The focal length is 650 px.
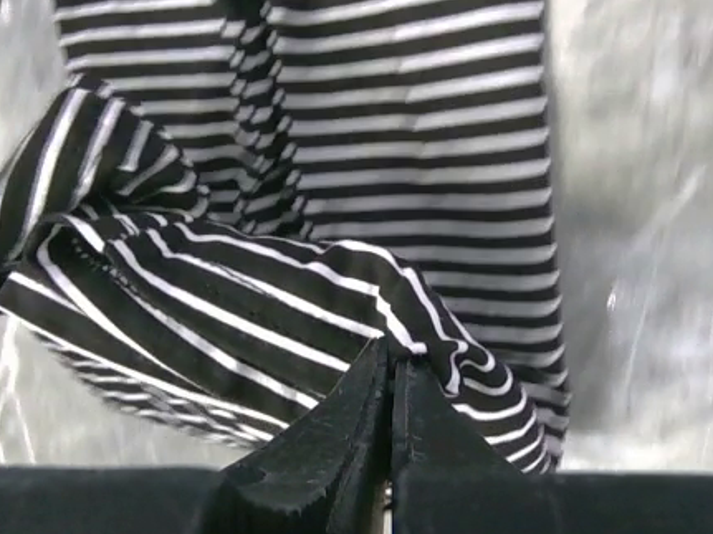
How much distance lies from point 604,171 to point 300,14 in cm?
11.6

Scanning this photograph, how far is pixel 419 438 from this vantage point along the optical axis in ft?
0.28

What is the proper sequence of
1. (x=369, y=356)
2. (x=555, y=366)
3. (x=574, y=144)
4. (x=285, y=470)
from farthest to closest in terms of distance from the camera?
(x=555, y=366)
(x=574, y=144)
(x=369, y=356)
(x=285, y=470)

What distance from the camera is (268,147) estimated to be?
247mm

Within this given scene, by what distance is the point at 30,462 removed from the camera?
412 millimetres

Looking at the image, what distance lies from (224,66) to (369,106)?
2.35 inches

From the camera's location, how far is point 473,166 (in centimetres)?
21.6

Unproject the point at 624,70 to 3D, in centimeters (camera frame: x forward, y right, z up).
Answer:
(19.0, 8.1, 6.0)

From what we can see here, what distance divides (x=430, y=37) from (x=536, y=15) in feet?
0.11

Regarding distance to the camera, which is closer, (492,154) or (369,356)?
(369,356)

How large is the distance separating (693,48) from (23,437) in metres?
0.41

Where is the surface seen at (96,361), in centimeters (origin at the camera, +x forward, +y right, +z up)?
(18.5, -7.1, -2.6)

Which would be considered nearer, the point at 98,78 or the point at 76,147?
the point at 76,147

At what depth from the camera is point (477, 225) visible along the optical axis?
0.22 m

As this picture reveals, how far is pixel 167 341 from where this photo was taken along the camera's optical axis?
0.18 m

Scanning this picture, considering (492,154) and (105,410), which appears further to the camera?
(105,410)

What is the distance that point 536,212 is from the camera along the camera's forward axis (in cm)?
21.2

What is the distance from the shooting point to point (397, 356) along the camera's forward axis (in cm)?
13.0

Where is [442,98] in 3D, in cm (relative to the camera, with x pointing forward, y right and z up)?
(21.4, 2.9, 5.6)

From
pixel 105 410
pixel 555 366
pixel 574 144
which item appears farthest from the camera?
pixel 105 410

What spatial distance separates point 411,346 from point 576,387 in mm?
116

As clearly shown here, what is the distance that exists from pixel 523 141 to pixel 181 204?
0.11 m

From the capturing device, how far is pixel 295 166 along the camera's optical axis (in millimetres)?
246
